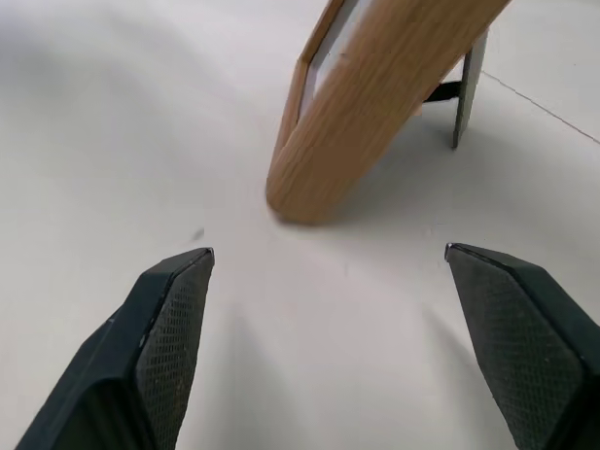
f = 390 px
depth of the point at (148, 353):
6.1 centimeters
more distant of the point at (376, 121) / the point at (328, 190):
the point at (328, 190)
the point at (430, 78) distance to camera:
11.4 centimeters
camera depth of the point at (365, 36):
10.9 centimeters
camera depth of the point at (123, 355):
5.8 centimeters
camera depth of the point at (142, 301):
6.8 centimeters
the point at (123, 355) to the point at (365, 36) dist:
10.0 centimeters
